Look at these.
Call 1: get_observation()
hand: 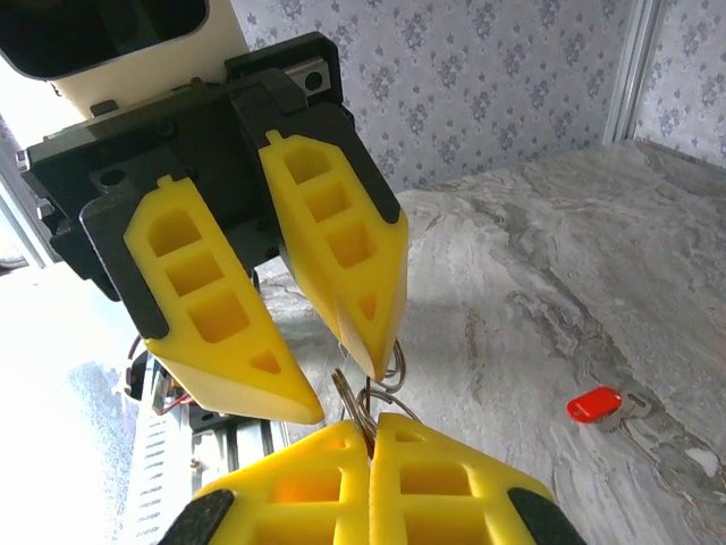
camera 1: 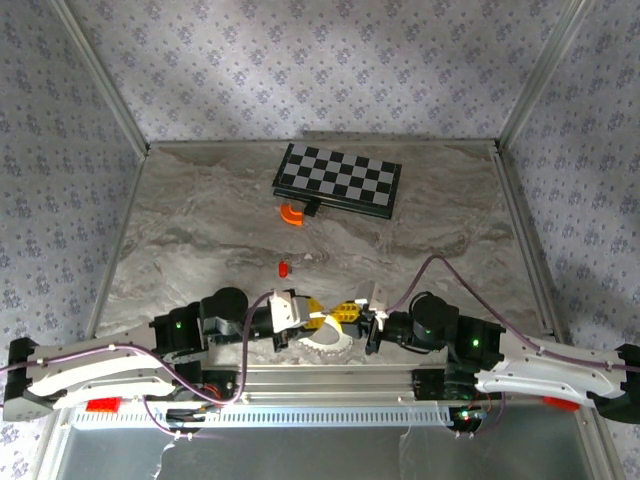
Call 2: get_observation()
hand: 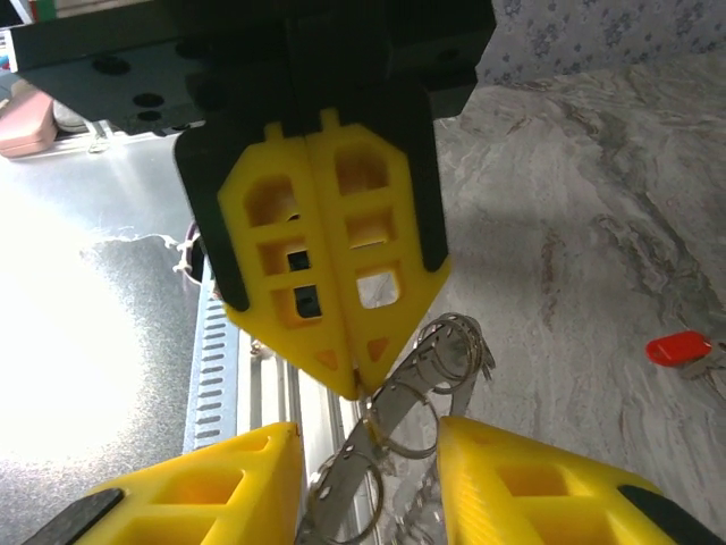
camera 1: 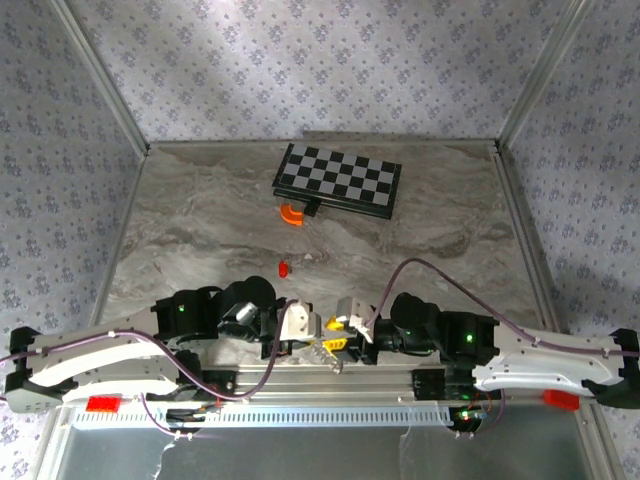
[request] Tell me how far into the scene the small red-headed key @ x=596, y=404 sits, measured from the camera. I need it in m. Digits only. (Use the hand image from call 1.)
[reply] 0.362
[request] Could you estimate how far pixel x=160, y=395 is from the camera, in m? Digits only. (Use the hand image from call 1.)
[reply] 0.416
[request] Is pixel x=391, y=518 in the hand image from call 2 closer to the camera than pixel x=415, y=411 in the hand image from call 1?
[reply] yes
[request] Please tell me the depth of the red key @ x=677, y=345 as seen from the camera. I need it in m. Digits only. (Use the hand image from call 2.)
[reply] 0.336
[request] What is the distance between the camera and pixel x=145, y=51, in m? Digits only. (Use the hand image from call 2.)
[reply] 0.082
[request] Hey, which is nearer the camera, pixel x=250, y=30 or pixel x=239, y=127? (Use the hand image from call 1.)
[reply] pixel x=239, y=127
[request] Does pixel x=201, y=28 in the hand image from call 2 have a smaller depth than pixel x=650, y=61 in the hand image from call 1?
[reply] yes
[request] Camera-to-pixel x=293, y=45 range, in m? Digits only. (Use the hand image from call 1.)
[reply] 0.139
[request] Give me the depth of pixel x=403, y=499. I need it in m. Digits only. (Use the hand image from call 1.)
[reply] 0.062
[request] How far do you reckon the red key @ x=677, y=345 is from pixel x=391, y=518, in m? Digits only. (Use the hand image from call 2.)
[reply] 0.250
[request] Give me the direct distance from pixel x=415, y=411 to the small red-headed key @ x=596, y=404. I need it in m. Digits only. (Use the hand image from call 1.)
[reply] 0.148
